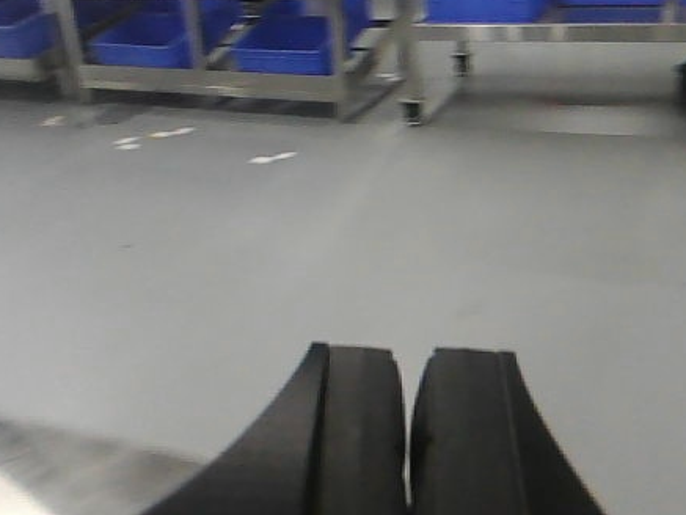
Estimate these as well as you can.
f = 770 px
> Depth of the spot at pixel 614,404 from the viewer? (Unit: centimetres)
143.1 centimetres
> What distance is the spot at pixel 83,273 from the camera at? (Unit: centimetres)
211.8 centimetres
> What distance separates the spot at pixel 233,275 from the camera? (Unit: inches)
79.6 inches
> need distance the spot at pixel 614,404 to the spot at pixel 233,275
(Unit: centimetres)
100.8 centimetres
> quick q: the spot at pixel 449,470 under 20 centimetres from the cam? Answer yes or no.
yes
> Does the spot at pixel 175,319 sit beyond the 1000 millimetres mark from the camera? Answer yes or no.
yes
